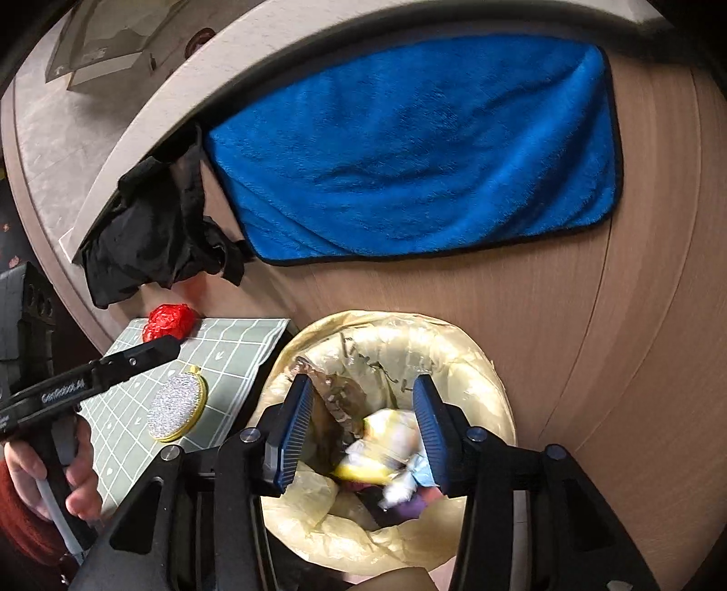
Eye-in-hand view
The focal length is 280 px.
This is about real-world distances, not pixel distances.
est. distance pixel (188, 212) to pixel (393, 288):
224 mm
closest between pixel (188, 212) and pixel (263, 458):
pixel (263, 458)
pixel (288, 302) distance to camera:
345 mm
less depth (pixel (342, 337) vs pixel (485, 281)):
pixel (485, 281)
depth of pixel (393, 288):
279 mm
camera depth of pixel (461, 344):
242 mm
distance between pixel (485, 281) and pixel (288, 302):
232 mm
